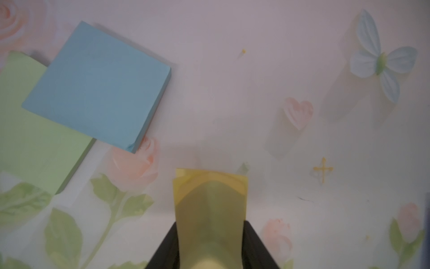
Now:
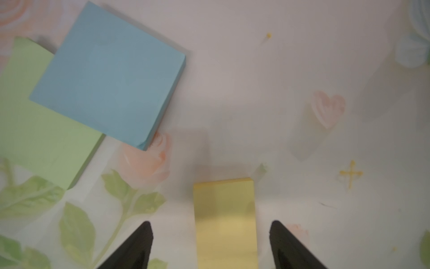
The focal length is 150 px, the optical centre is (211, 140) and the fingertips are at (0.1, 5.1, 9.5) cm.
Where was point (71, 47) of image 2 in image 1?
[65, 61]
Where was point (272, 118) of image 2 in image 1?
[250, 122]
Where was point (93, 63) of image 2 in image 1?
[85, 75]
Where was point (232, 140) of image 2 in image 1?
[215, 143]
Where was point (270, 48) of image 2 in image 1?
[245, 62]
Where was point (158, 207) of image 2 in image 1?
[147, 209]
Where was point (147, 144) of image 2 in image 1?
[135, 147]
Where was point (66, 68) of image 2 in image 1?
[60, 79]
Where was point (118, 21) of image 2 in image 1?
[110, 39]
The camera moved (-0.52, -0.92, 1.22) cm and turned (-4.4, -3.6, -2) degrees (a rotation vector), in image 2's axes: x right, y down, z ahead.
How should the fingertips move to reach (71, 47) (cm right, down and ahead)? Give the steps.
Match in image 1: (65, 61)
Lens distortion: small
Without the rotation = (65, 61) rotated by (4.4, 3.6, 2) degrees = (79, 46)
Shift in x = 79 - 71 = 8 px, too small to triangulate
Depth by eye: about 10.4 cm
Right of the camera: about -9.7 cm
Down from the camera: about -6.0 cm
Offset = (right, down, depth) - fingertips = (-9.7, -6.0, 10.4) - (0.1, 5.1, 9.5) = (-9.8, -11.1, 0.9) cm
Between the fingers? no
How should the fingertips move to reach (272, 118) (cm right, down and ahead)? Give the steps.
Match in image 1: (250, 122)
Lens distortion: small
Without the rotation = (250, 122) rotated by (4.4, 3.6, 2) degrees = (262, 111)
Shift in x = 262 - 272 = -10 px
Pixels from centre = 262 - 211 = 51 px
Depth = (focal length * move right - pixels from centre * move ahead) / shift = (150 * (-0.52) - 51 * 1.22) / (-10) = (-78 - 62.22) / (-10) = -140.22 / (-10) = 14.0 cm
Right of the camera: about 5.7 cm
Down from the camera: about -1.9 cm
Offset = (right, down, depth) - fingertips = (5.7, -1.9, 14.0) - (0.1, 5.1, 9.5) = (5.6, -7.0, 4.5) cm
Between the fingers? no
